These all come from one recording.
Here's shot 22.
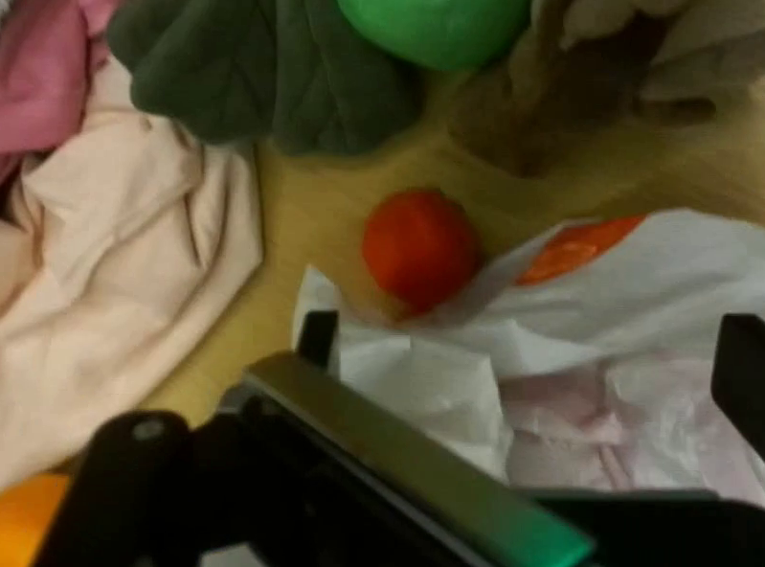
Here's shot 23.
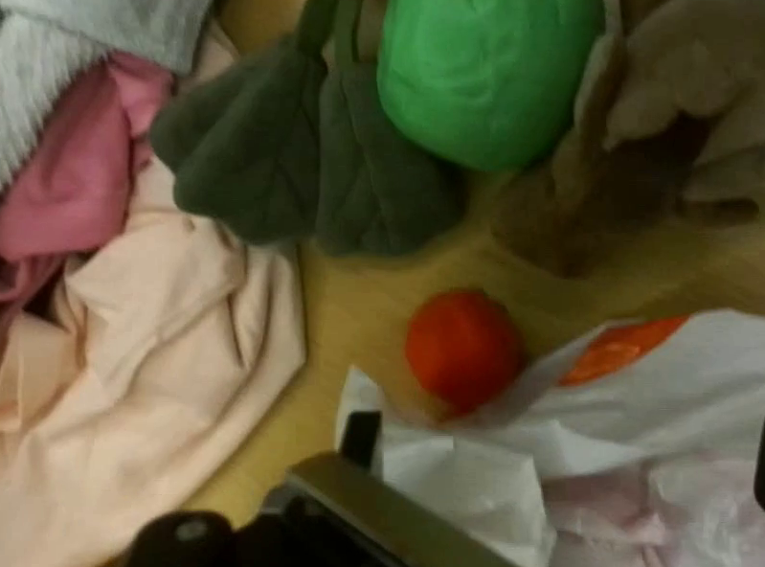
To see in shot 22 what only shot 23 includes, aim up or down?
up
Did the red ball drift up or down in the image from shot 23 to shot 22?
up
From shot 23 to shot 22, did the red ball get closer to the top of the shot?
yes
